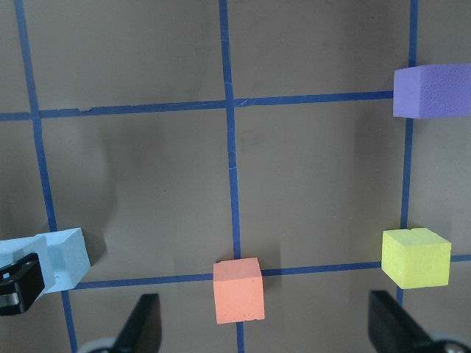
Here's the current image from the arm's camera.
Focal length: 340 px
Test item: indicate whether the pale blue block at (66,244) is located left or right of the gripper. left
Left or right of the claw is the orange cube at (238,283)? left
Project the fingertip-to-pale blue block at (66,244) vector onto the approach axis: how long is it? [millimeters] 256
In this picture, how far from the camera is the orange cube at (238,283)? [millimeters] 424
